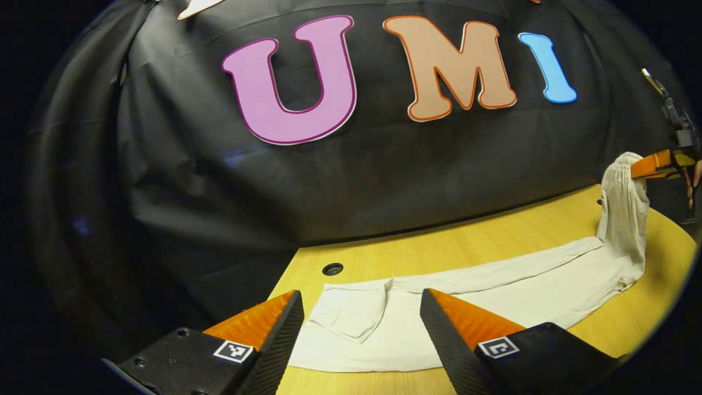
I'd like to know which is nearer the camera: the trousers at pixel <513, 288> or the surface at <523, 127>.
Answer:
the trousers at pixel <513, 288>
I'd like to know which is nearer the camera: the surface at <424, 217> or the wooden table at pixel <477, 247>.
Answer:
the wooden table at pixel <477, 247>
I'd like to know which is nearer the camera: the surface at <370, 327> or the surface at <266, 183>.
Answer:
the surface at <370, 327>
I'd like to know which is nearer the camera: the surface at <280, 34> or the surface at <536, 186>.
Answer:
the surface at <280, 34>
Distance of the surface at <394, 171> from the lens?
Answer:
0.514 m
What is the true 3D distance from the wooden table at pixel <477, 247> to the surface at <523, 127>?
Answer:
0.370 m
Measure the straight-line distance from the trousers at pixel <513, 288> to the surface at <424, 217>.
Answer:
0.311 m
